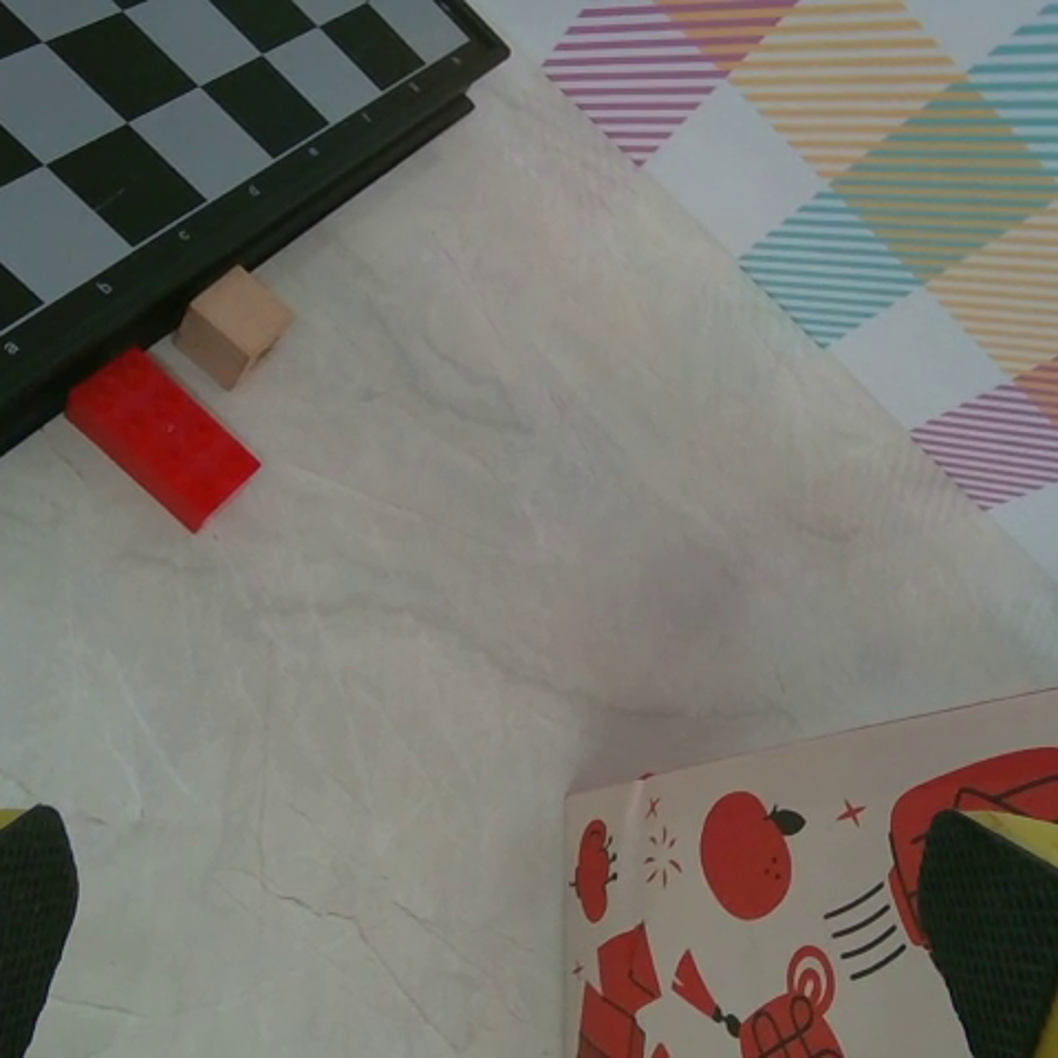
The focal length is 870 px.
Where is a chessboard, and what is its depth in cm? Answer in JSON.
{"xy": [62, 177], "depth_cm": 30.1}
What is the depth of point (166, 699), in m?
0.30
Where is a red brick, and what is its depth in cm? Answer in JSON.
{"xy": [162, 439], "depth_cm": 31.0}
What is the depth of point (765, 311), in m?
0.57
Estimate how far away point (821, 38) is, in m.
0.46
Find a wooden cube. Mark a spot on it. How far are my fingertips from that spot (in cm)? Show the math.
Where the fingertips would meet: pixel (497, 859), depth ≈ 9.3 cm
Wooden cube: pixel (232, 327), depth ≈ 32.7 cm
Forward = object depth − fingertip depth = 32.7 − 9.3 = 23.4 cm
Right of the fingertips ≈ -9.8 cm
Down from the fingertips ≈ -11.3 cm
Total distance = √(forward² + right² + down²) = √(23.4² + (-9.8)² + (-11.3)²) = 27.8 cm
